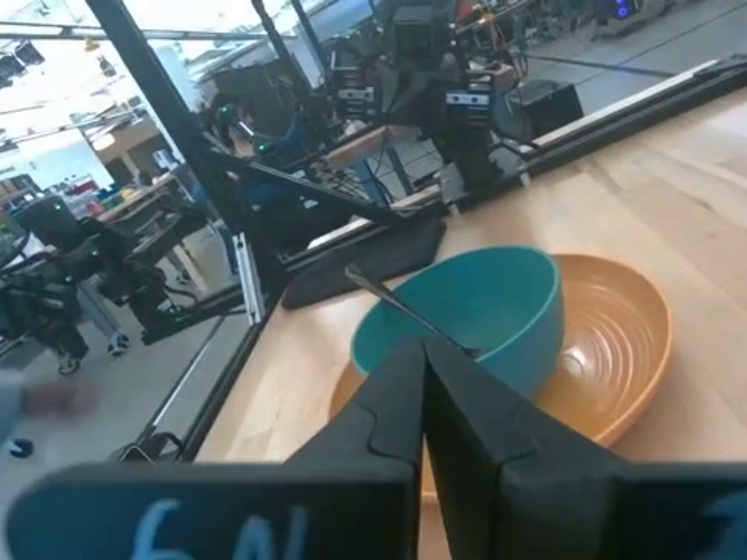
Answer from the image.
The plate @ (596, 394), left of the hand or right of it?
right
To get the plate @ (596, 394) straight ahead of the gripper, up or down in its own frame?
down
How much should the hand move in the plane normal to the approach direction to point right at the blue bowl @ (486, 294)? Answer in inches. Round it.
right by 3 inches / down by 4 inches
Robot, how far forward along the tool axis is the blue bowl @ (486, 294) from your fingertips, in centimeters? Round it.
29 centimeters
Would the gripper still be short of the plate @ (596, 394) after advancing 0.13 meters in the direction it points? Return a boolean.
true
